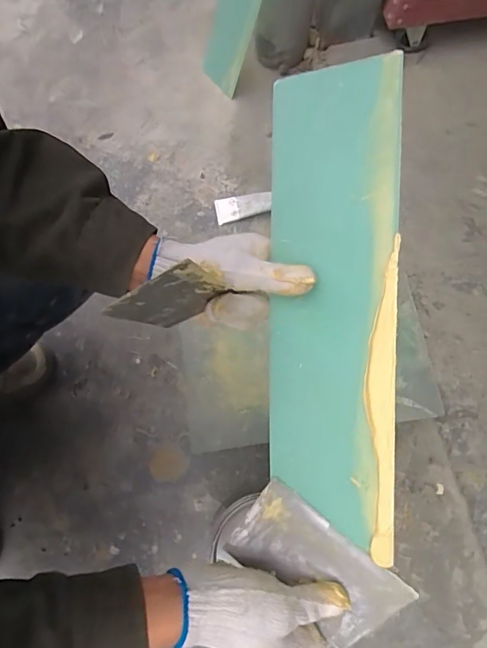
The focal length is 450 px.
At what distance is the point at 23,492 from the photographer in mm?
707

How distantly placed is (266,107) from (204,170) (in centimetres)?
19.0

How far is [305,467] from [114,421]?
1.462ft

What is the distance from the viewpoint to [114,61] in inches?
37.18

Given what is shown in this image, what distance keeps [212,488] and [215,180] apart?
568 mm

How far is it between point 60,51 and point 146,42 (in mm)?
183

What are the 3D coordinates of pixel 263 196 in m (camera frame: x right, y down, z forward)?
(0.038, -0.242, 0.853)

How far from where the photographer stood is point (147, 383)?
0.76 meters

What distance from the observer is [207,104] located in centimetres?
92.5

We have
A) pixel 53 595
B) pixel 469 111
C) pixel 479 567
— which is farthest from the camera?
pixel 469 111

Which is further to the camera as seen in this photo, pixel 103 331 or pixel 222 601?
pixel 103 331

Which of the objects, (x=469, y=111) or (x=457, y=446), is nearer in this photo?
(x=457, y=446)

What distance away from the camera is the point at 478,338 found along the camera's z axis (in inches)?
30.74

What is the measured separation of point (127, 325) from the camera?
77.9cm

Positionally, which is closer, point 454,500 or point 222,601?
point 222,601

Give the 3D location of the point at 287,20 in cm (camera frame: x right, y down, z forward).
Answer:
(8.2, -57.1, 84.5)

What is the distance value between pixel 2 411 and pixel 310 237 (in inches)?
24.17

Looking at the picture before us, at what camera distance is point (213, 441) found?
28.78 inches

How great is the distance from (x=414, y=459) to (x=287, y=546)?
1.407 feet

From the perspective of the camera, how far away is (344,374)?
1.180 ft

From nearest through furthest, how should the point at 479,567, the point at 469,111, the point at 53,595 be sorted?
the point at 53,595
the point at 479,567
the point at 469,111

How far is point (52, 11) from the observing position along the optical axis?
0.97 metres

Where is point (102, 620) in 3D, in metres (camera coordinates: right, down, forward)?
(-0.098, 0.206, 0.314)
